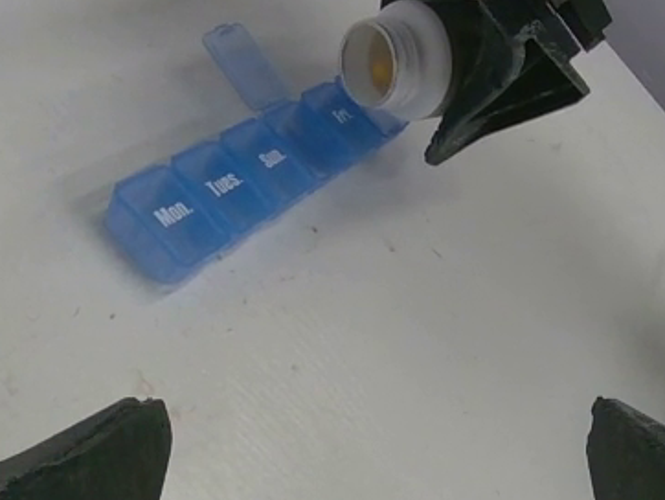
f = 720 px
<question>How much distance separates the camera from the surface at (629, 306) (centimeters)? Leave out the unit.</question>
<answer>43.8</answer>
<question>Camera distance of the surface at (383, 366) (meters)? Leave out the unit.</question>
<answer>0.308</answer>
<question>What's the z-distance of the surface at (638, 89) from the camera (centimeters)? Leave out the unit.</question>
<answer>62.2</answer>
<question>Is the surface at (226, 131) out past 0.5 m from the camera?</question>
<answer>No.</answer>
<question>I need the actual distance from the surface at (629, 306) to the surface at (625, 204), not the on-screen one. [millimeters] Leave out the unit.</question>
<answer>94</answer>
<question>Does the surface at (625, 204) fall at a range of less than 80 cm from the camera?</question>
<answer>Yes.</answer>
